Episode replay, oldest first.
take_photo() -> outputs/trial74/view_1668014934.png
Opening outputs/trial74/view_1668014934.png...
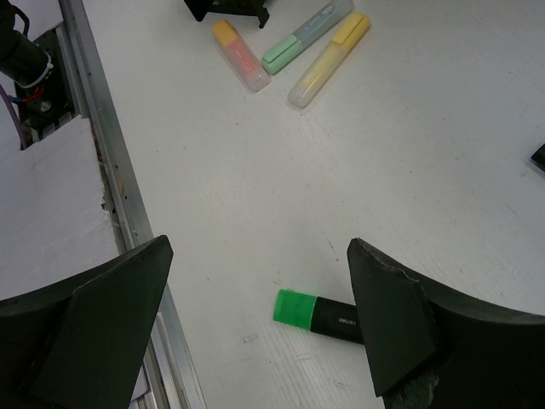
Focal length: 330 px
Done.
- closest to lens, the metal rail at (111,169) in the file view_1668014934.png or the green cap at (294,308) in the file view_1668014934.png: the green cap
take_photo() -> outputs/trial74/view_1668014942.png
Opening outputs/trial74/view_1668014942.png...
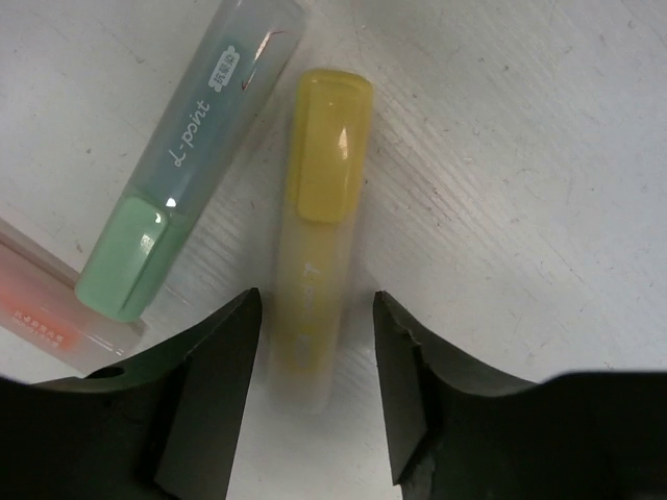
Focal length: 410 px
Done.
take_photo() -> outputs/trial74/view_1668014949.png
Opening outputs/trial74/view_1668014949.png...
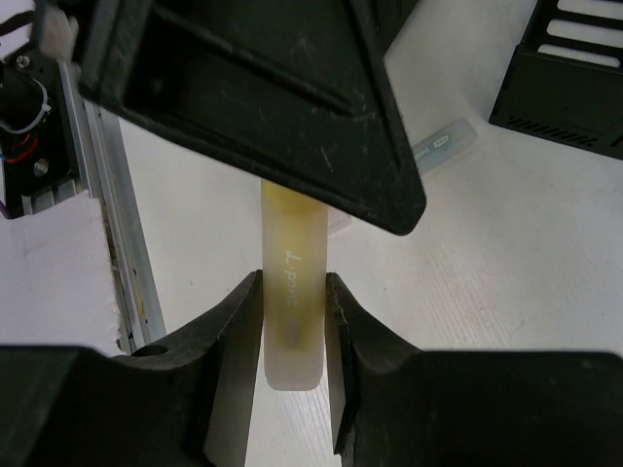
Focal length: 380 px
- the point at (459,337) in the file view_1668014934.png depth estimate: 2.5 inches
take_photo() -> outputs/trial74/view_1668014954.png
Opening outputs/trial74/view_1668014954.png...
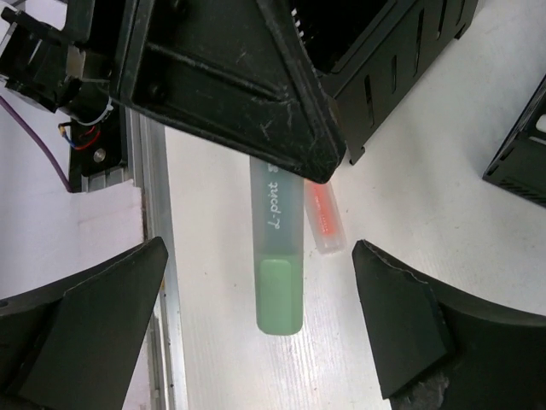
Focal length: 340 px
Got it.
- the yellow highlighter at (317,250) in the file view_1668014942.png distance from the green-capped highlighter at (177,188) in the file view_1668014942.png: 1.9 inches
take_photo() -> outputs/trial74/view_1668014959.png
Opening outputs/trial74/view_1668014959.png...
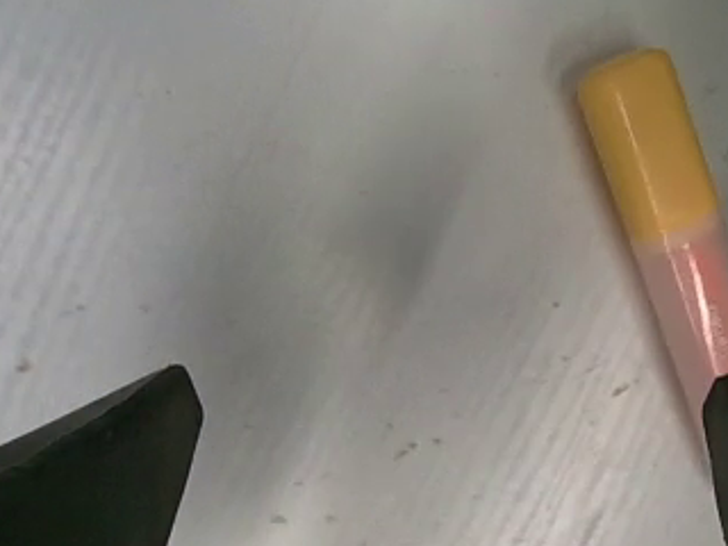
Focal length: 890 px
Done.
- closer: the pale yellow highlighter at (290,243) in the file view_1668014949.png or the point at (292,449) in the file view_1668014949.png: the pale yellow highlighter at (290,243) in the file view_1668014949.png
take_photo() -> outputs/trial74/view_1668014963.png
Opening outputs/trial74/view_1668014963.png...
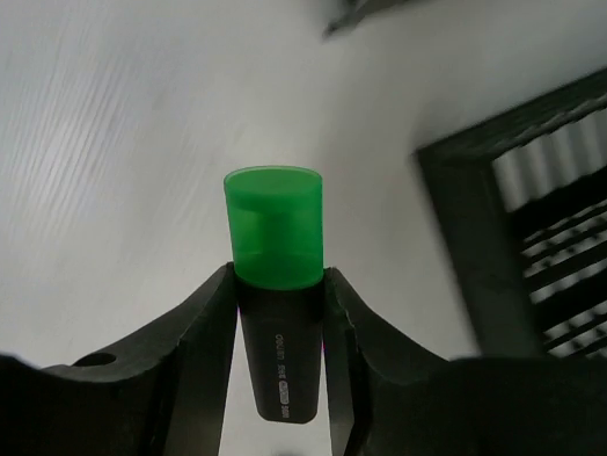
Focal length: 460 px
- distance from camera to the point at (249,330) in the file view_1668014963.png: 5.4 inches
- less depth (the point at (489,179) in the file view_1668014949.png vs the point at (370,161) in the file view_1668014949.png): the point at (370,161) in the file view_1668014949.png
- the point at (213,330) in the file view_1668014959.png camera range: 8.0 inches
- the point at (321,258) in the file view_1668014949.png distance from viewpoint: 5.5 inches
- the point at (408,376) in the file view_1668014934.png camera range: 3.4 inches
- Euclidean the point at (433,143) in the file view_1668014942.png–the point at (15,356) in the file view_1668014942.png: 6.8 inches
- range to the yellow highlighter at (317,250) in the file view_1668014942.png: 5.2 inches
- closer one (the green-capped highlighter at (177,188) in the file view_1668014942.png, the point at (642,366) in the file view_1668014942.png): the green-capped highlighter at (177,188) in the file view_1668014942.png
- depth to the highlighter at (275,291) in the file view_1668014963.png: 5.0 inches
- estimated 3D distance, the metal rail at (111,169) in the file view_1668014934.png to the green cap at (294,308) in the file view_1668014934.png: 11.5 inches
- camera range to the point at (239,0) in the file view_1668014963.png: 11.4 inches
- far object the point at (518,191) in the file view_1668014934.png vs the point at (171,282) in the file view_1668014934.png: the point at (171,282) in the file view_1668014934.png
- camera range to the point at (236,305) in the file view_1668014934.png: 11.6 inches
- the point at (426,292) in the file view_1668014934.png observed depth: 3.4 inches
